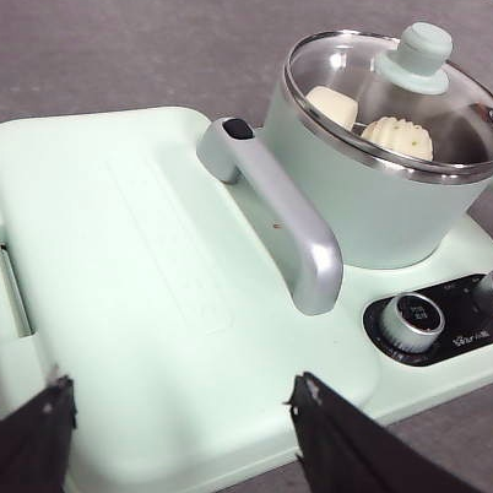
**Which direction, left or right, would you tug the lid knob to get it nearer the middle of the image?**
left

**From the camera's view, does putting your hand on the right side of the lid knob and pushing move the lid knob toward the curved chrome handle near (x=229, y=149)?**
yes

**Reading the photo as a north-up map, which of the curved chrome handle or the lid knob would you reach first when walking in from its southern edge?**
the curved chrome handle

